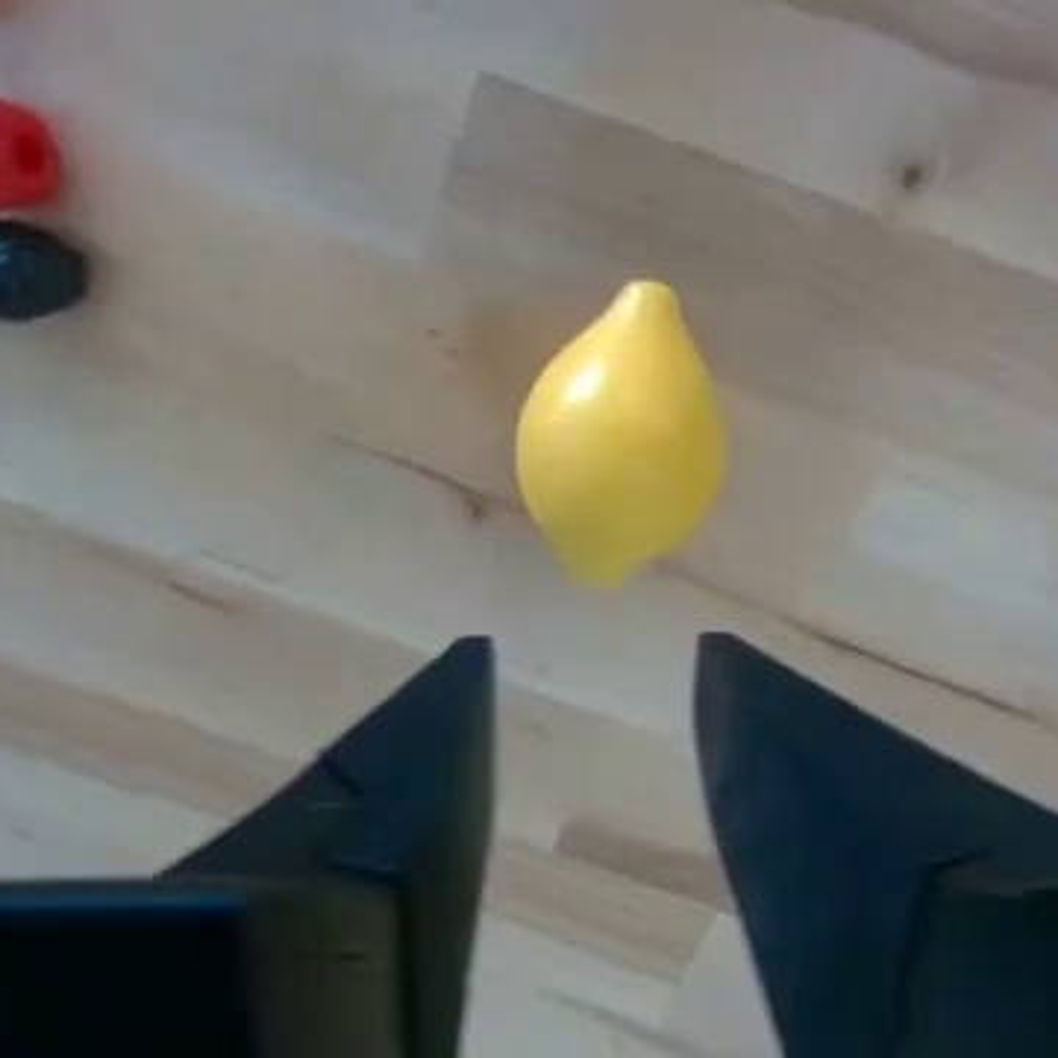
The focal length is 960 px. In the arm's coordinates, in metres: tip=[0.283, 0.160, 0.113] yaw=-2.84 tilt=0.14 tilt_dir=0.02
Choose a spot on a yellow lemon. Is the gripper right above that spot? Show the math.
Yellow lemon: pixel (618, 427)
Where the gripper would land: (636, 485)
Offset right in the image ~ -0.004 m
Offset up in the image ~ 0.012 m
Image right, in the arm's axes = (cos(yaw), sin(yaw)) = (cos(-2.84), sin(-2.84)) = (-0.955, -0.297)
Image up, in the arm's axes = (-sin(yaw), cos(yaw)) = (0.297, -0.955)
Move = offset right * image right + offset up * image up = -0.004 * (-0.955, -0.297) + 0.012 * (0.297, -0.955) = (0.007, -0.010) m
New position = tip + move = (0.283, 0.160) + (0.007, -0.010) = (0.290, 0.150) m
Length of the move = sqrt(0.007**2 + (-0.010)**2) = 0.012 m
Lined up (within 0.02 m)? 0.012 < 0.02, so yes
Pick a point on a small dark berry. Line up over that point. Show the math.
Small dark berry: pixel (22, 268)
Where the gripper would land: (636, 485)
Offset right in the image ~ -0.135 m
Offset up in the image ~ 0.039 m
Image right, in the arm's axes = (cos(yaw), sin(yaw)) = (cos(-2.84), sin(-2.84)) = (-0.955, -0.297)
Image up, in the arm's axes = (-sin(yaw), cos(yaw)) = (0.297, -0.955)
Move = offset right * image right + offset up * image up = -0.135 * (-0.955, -0.297) + 0.039 * (0.297, -0.955) = (0.141, 0.003) m
New position = tip + move = (0.283, 0.160) + (0.141, 0.003) = (0.424, 0.163) m
Length of the move = sqrt(0.141**2 + 0.003**2) = 0.141 m
Already lined up (within 0.02 m)? 0.141 >= 0.02, so no
